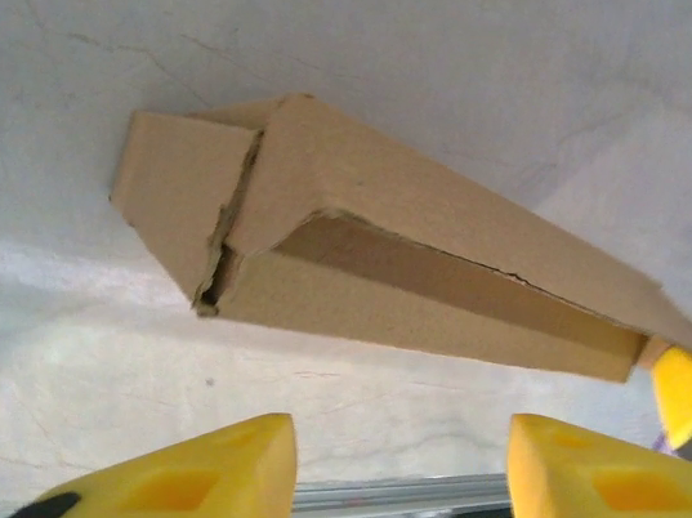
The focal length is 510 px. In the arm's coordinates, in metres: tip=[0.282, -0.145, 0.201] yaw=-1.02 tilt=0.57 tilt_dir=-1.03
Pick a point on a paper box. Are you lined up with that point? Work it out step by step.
Paper box: pixel (380, 260)
Spot straight below the gripper: (313, 334)
Error right in the picture ~ 0.019 m
Error up in the picture ~ 0.015 m
Picture right, in the arm's axes = (cos(yaw), sin(yaw)) = (cos(-1.02), sin(-1.02)) = (0.523, -0.852)
Picture up, in the arm's axes = (-sin(yaw), cos(yaw)) = (0.852, 0.523)
Move = error right * picture right + error up * picture up = 0.019 * (0.523, -0.852) + 0.015 * (0.852, 0.523) = (0.023, -0.008) m
Target = tip + move = (0.282, -0.145) + (0.023, -0.008) = (0.305, -0.153) m
Distance to move = sqrt(0.023**2 + (-0.008)**2) = 0.024 m
Lined up (within 0.02 m)? 0.024 >= 0.02, so no
